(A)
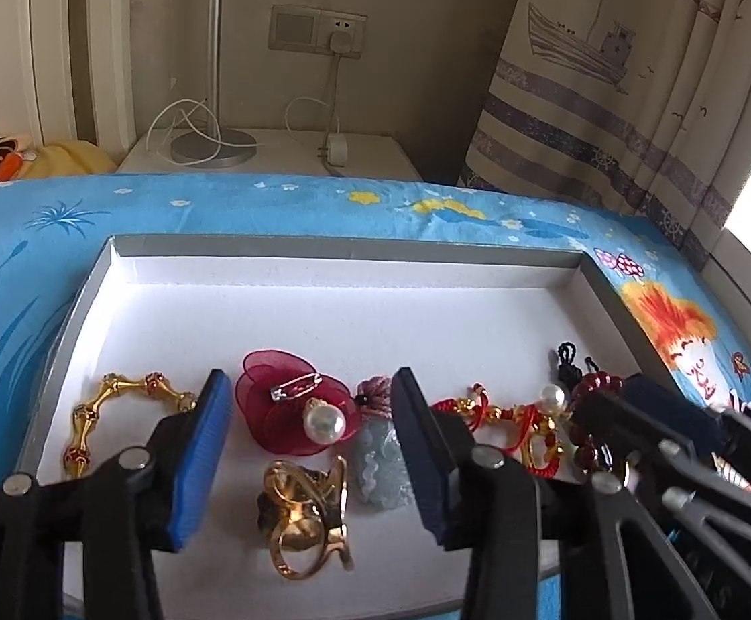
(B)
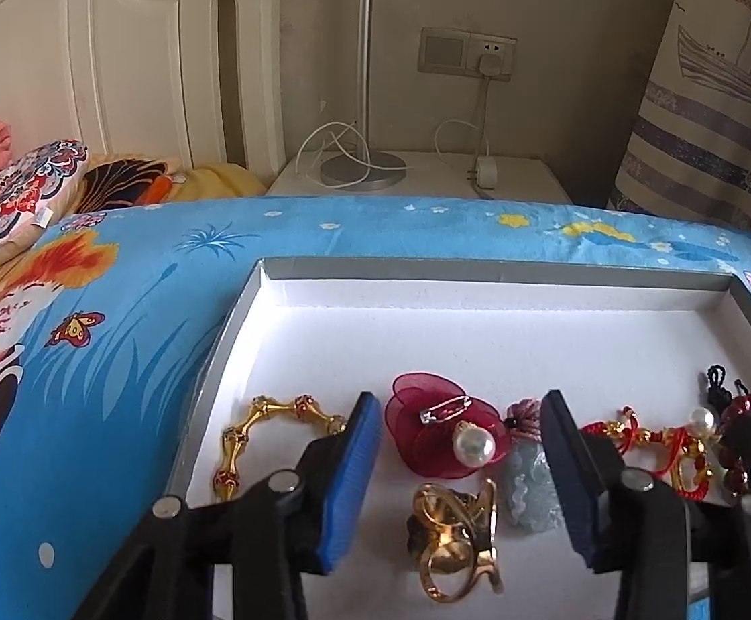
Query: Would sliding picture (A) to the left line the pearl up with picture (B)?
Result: no
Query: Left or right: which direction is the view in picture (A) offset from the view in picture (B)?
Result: right
